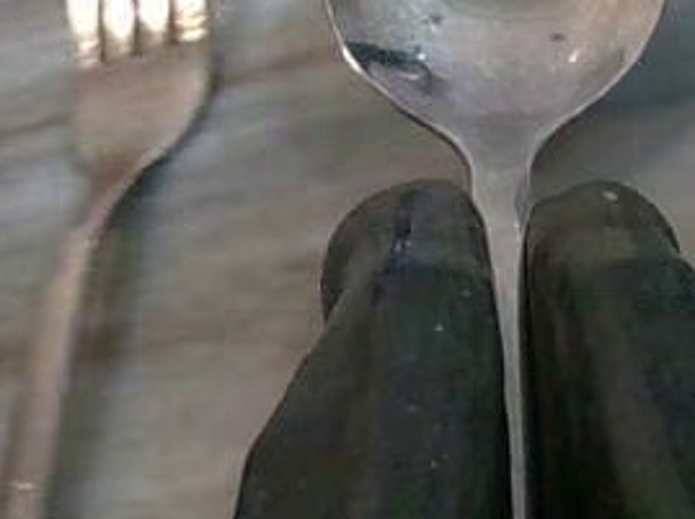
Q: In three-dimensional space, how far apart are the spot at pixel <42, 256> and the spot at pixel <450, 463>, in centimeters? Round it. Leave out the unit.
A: 9
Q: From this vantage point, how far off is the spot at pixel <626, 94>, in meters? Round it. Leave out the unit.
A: 0.12
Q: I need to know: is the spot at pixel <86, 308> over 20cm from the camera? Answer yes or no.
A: No.
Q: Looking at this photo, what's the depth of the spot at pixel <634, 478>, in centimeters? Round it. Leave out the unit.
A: 6
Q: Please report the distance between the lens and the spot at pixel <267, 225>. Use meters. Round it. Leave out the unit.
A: 0.13
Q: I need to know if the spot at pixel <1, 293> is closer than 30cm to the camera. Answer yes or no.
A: Yes.
